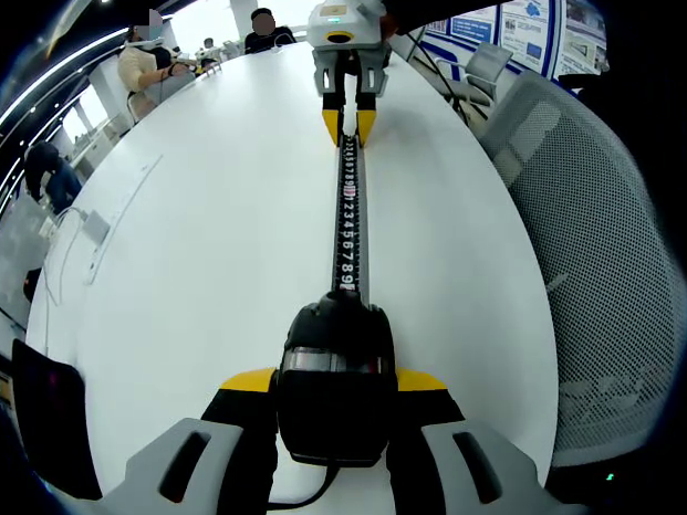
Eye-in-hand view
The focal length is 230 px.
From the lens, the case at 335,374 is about 7.8 cm away.
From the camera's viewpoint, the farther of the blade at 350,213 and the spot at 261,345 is the blade at 350,213.
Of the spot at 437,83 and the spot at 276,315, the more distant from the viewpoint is the spot at 437,83.
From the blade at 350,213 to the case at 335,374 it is 15.7 cm.
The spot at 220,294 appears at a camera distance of 18.5 cm.
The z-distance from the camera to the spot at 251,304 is 18.0 cm.
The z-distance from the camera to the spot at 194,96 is 59.6 cm.
